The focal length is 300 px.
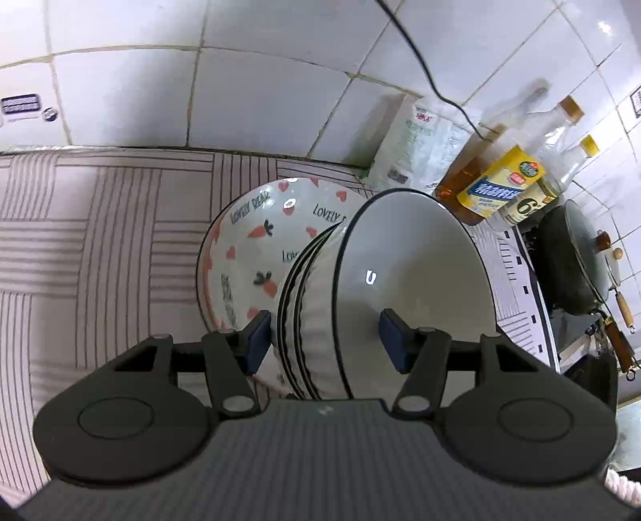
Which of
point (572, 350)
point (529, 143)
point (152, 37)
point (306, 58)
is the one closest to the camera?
point (152, 37)

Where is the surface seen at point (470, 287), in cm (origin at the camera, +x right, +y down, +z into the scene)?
(8.8, 2.1, 16.3)

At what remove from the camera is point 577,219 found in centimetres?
48.7

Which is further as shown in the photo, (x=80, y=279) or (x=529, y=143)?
(x=529, y=143)

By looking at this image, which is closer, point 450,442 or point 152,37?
point 450,442

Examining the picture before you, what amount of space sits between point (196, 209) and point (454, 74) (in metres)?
0.293

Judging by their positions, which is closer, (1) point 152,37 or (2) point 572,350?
(1) point 152,37

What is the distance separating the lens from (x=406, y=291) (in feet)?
0.577

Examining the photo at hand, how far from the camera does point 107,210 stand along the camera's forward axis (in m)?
0.229

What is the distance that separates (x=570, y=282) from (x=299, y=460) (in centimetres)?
63.1

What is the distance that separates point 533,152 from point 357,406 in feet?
1.281

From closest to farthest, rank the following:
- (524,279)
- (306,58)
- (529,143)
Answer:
(306,58) < (529,143) < (524,279)

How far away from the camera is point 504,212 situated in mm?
435

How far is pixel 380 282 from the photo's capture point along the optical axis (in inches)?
6.90

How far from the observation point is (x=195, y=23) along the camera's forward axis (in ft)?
0.545

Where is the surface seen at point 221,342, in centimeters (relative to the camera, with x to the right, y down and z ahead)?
(-3.2, 2.9, 9.0)

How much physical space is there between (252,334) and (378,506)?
0.255 feet

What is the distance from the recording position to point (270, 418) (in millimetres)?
58

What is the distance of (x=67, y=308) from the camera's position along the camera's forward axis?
0.179m

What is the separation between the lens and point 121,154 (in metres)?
0.255

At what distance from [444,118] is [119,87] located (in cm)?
32.3

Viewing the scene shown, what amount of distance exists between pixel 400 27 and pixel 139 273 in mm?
306

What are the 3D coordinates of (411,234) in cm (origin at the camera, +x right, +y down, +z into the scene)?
(5.2, -1.0, 17.2)
